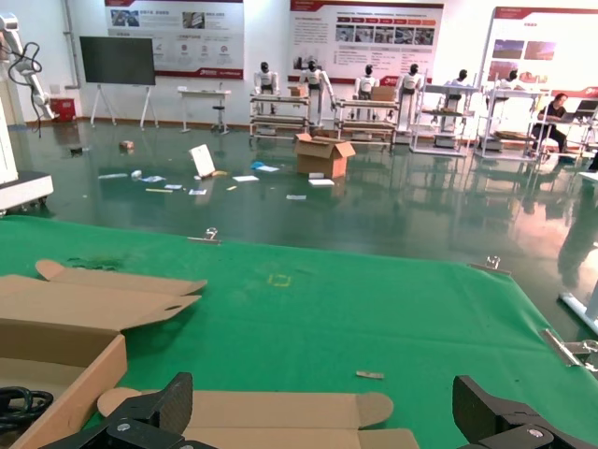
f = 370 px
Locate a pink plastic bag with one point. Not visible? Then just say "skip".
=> skip
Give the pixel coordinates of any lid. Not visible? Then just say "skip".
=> 263,412
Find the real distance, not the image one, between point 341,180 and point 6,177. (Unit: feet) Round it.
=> 10 feet
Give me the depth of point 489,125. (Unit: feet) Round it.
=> 17 feet
